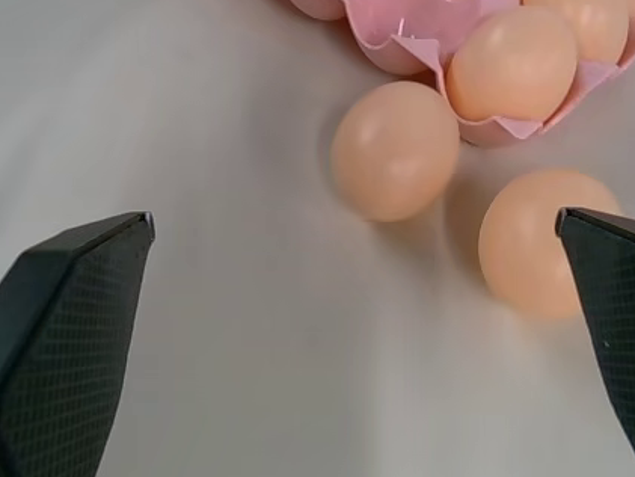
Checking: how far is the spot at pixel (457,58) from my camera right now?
It's 19.4 cm away.

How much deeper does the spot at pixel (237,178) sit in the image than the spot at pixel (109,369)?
The spot at pixel (237,178) is farther by 11.8 cm.

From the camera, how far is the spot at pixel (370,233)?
18.6 cm, roughly.

